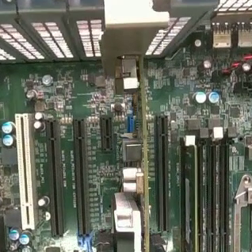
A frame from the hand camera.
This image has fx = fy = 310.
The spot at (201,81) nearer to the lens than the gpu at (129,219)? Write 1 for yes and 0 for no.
0

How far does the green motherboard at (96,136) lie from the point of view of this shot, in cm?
23.9

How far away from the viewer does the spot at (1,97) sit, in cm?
23.3

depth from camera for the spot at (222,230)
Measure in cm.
24.3

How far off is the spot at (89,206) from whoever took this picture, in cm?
23.9

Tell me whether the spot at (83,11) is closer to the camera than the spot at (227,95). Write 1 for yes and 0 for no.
1

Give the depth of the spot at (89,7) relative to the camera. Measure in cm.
13.0

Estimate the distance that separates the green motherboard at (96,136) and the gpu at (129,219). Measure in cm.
11.2

